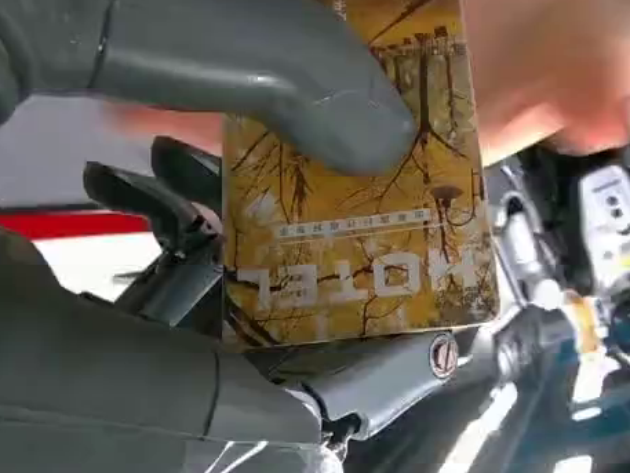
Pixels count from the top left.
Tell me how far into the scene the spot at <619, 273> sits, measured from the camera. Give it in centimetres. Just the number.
172.2
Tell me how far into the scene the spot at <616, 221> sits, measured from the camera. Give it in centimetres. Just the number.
173.1
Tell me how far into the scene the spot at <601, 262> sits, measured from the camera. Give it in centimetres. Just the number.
172.2
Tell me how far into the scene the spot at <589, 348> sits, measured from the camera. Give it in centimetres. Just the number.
182.2
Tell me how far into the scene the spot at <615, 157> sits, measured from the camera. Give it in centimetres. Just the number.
180.1
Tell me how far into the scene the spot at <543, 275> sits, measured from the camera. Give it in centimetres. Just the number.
178.9
